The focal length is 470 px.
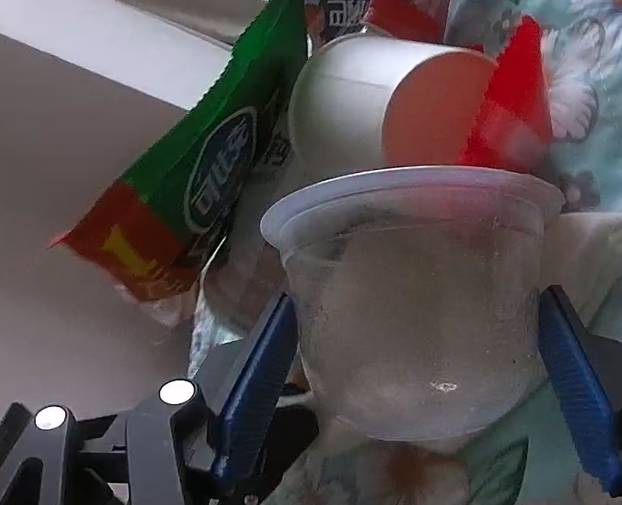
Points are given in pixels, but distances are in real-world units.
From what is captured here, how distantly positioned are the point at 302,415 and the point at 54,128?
135.5cm

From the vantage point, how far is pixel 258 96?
20.2 centimetres

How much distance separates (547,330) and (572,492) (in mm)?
62

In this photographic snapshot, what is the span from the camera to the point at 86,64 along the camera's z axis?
3.568 feet

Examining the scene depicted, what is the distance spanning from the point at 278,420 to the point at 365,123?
106mm

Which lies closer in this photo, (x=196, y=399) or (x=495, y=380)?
(x=196, y=399)

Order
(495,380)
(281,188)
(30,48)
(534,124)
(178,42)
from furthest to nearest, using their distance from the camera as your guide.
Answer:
(178,42), (30,48), (281,188), (534,124), (495,380)

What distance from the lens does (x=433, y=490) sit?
16.3 cm

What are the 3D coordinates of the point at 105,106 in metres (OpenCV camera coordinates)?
(-0.590, -0.375, 1.180)

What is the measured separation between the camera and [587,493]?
0.110 metres

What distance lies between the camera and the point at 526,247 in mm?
104

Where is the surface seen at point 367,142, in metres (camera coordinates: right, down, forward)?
(0.018, -0.036, 0.149)

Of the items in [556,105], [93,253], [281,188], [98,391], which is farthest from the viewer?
[98,391]

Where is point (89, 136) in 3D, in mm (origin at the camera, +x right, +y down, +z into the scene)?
(-668, -308, 1246)

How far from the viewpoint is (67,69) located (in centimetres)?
107.1

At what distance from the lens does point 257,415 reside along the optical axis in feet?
0.300

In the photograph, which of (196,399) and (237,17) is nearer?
(196,399)

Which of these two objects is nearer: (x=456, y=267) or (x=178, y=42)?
(x=456, y=267)

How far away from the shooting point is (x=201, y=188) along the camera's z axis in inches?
7.60

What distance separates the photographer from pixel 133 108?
3.933 feet

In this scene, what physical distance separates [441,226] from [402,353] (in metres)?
0.030

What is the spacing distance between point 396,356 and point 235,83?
0.128m

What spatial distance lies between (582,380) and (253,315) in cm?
19.6
